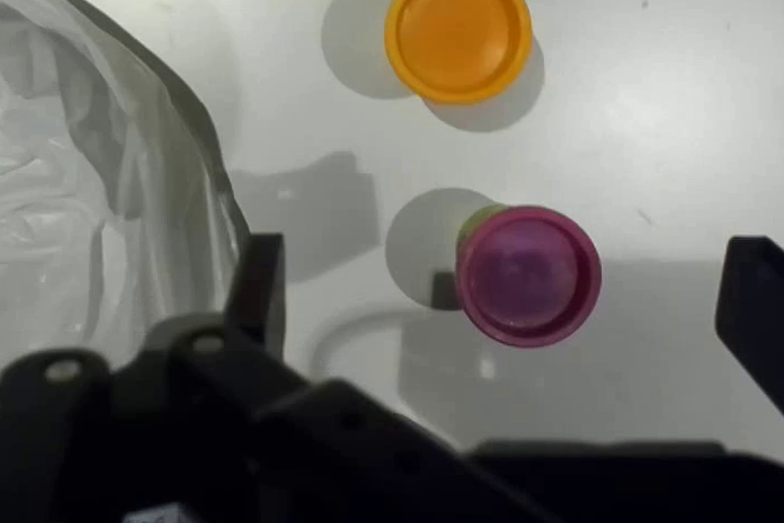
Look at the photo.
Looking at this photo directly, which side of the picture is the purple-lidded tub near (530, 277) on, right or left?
Right
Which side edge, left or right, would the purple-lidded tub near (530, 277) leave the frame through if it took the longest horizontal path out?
Left
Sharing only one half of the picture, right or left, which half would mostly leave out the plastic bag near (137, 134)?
Right
